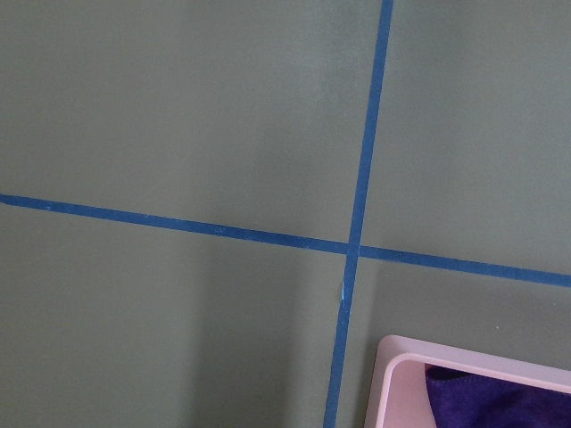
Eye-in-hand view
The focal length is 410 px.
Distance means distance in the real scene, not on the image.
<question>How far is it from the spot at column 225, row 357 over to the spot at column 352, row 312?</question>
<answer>~0.121 m</answer>
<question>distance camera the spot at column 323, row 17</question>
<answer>0.384 m from the camera.</answer>
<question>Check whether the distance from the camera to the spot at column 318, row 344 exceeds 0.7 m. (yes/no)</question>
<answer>No</answer>
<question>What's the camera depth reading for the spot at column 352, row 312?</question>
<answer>The depth is 0.361 m.</answer>
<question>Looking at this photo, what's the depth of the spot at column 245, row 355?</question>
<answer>The depth is 0.368 m.</answer>
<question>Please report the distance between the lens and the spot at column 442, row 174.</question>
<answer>Depth: 0.363 m.</answer>
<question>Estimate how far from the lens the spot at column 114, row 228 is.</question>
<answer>0.388 m.</answer>
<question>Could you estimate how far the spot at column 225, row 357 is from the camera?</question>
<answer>It's roughly 0.369 m from the lens.</answer>
